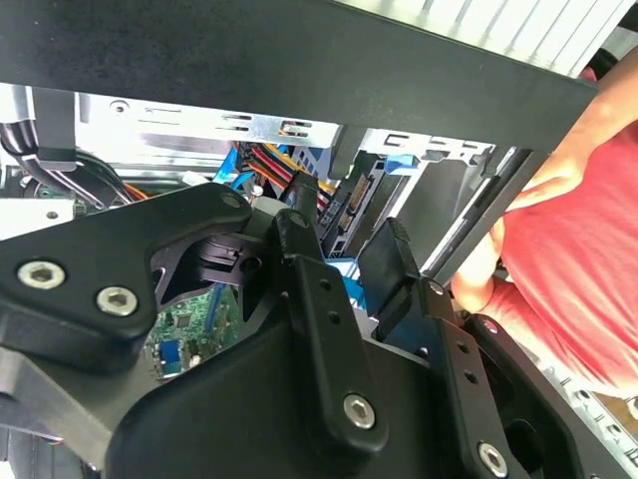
the point at (290, 337) camera depth: 83 mm.
the point at (220, 41) vs the point at (139, 381) nearer: The point at (139, 381).
distance camera to the point at (489, 157): 200 mm.
the point at (451, 152) observed depth: 198 mm.
d(the point at (211, 76), the point at (220, 41)): 10 mm.
depth of the point at (211, 76): 109 mm.
